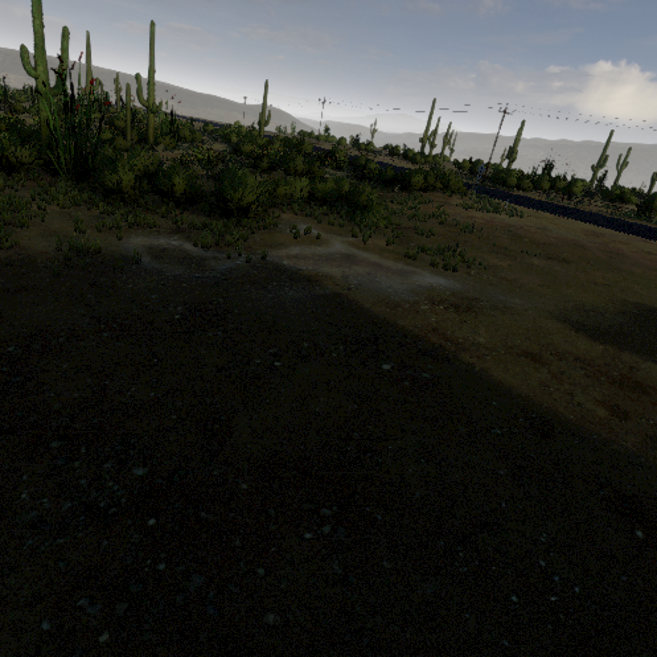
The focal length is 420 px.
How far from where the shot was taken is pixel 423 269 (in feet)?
47.7

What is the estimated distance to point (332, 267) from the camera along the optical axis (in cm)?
1315

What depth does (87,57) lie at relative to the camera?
48234 millimetres

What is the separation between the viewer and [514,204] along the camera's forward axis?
3331 cm

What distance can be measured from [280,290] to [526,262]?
11.6 metres

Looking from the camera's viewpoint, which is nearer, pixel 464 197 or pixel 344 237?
pixel 344 237

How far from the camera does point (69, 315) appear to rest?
300 inches

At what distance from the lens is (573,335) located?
10.8 metres

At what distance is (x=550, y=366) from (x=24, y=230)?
46.7ft

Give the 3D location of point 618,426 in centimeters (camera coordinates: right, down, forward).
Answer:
(480, 160, 748)

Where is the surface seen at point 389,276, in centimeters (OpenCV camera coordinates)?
(187, -162, 1316)

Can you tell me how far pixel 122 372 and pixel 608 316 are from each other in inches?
504

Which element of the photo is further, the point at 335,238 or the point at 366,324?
the point at 335,238

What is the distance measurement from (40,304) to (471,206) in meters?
26.2

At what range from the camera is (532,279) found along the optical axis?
1523 centimetres

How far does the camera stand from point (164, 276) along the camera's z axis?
1022 cm

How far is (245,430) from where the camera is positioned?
18.6 ft

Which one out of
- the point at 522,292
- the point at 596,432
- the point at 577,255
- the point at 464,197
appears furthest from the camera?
the point at 464,197

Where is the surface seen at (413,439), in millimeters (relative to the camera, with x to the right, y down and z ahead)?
(1166, 1530, 6123)

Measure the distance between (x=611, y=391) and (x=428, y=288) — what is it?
5.20 metres

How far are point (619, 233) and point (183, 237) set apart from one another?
88.8 ft

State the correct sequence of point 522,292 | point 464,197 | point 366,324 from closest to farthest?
point 366,324 < point 522,292 < point 464,197

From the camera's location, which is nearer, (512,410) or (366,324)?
(512,410)
